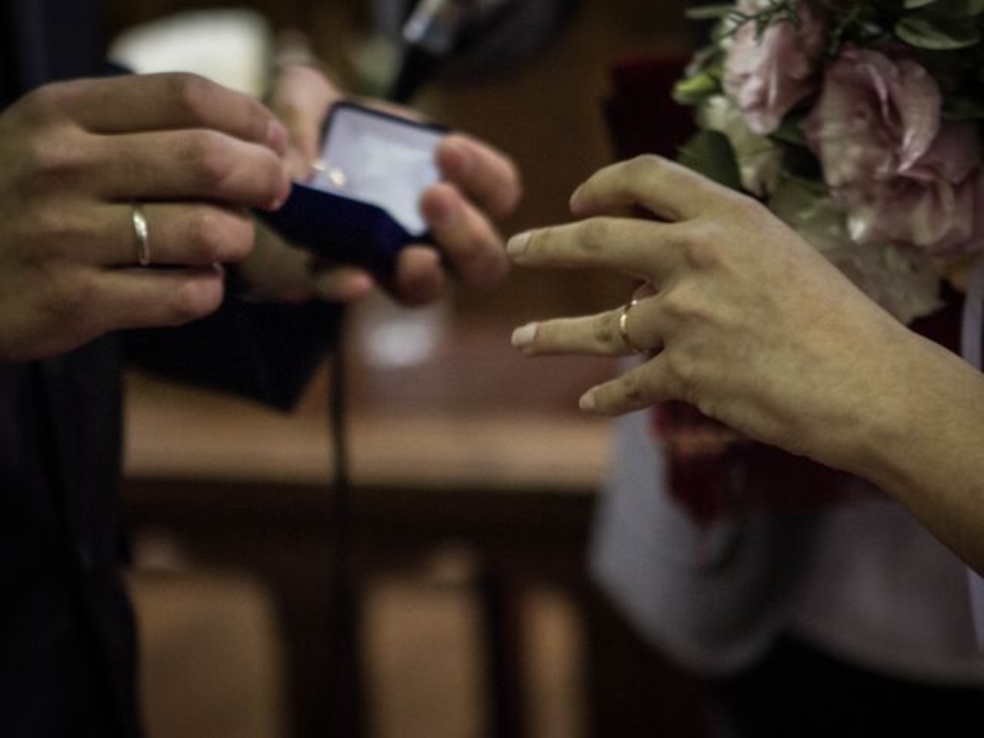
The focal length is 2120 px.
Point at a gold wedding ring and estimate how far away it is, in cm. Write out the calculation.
Position in the image: (142, 236)
Edge pixels: (137, 203), (145, 265)
Size in the image = √((145 − 137)² + (265 − 203)²) = 63 px
Physical size ≈ 2.2 cm
Distance from the camera = focal length × physical size / size in the image = 2120 × 2.2 / 63 = 74.0 cm
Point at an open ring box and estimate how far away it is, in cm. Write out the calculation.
Position in the image: (363, 189)
Edge pixels: (319, 254), (411, 122)
Size in the image = √((411 − 319)² + (254 − 122)²) = 161 px
Physical size ≈ 6.8 cm
Distance from the camera = focal length × physical size / size in the image = 2120 × 6.8 / 161 = 89.5 cm
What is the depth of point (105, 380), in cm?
84.6
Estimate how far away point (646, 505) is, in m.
1.012
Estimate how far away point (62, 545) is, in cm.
83.6
